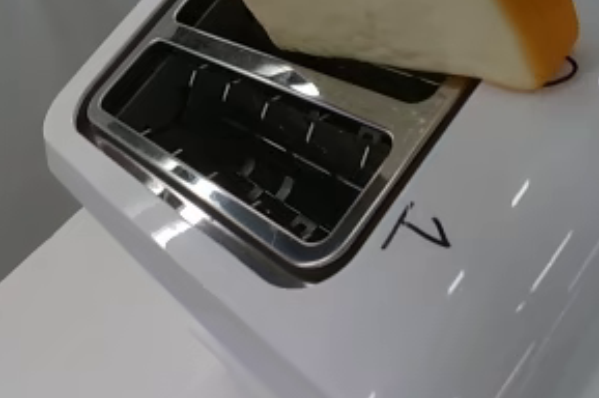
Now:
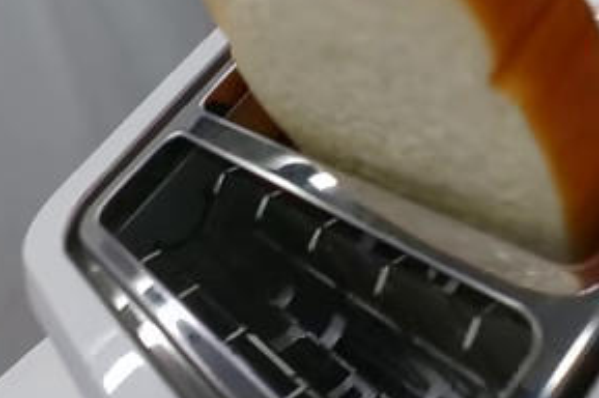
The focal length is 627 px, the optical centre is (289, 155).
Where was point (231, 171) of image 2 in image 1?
[201, 67]
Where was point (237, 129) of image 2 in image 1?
[204, 34]
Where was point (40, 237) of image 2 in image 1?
[55, 122]
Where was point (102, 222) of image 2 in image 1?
[104, 108]
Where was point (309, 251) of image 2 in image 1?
[262, 119]
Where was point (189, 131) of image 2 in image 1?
[166, 37]
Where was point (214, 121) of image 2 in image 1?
[186, 29]
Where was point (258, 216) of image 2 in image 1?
[223, 99]
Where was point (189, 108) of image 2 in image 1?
[166, 19]
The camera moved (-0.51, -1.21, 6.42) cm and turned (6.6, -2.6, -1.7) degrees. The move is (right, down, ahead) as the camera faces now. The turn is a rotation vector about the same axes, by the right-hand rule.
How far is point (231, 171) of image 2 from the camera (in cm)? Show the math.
Same point in image 1: (201, 67)
Lens distortion: small
Without the rotation = (201, 67) rotated by (-6.6, 2.6, 1.7) degrees = (232, 138)
Parallax in y = 138 - 171 = -33 px
Pixels from centre = 138 - 155 = -17 px
Depth = (focal length * move down - pixels from centre * move ahead) / parallax = (627 * (-1.21) - (-17) * 6.42) / (-33) = (-758.67 - (-109.14)) / (-33) = -649.53 / (-33) = 19.7 cm
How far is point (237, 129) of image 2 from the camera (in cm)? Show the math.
Same point in image 1: (204, 34)
Lens distortion: small
Without the rotation = (204, 34) rotated by (-6.6, 2.6, 1.7) degrees = (236, 106)
Parallax in y = 106 - 129 = -23 px
Pixels from centre = 106 - 155 = -49 px
Depth = (focal length * move down - pixels from centre * move ahead) / parallax = (627 * (-1.21) - (-49) * 6.42) / (-23) = (-758.67 - (-314.58)) / (-23) = -444.09 / (-23) = 19.3 cm
